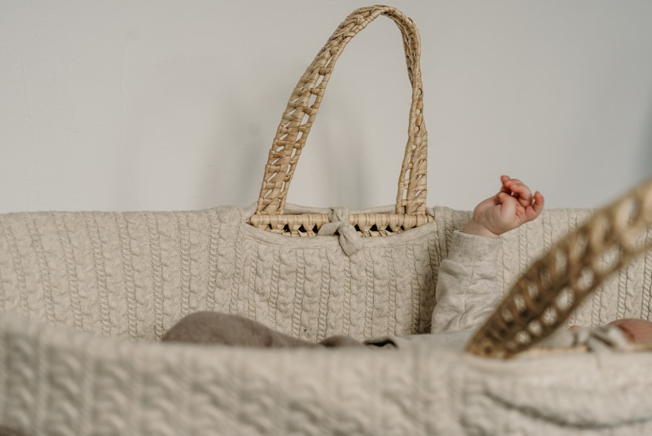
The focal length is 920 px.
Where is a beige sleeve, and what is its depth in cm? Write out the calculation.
Position in the image: (466, 283)
Edges: (452, 330), (480, 236)
Span in pixels = √((480 − 452)² + (330 − 236)²) = 98 px
True span ≈ 10.5 cm
Depth = focal length × true span ÷ span in pixels = 920 × 10.5 ÷ 98 = 98.6 cm
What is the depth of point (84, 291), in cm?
89.9
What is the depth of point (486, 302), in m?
0.987
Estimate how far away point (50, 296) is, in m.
0.881
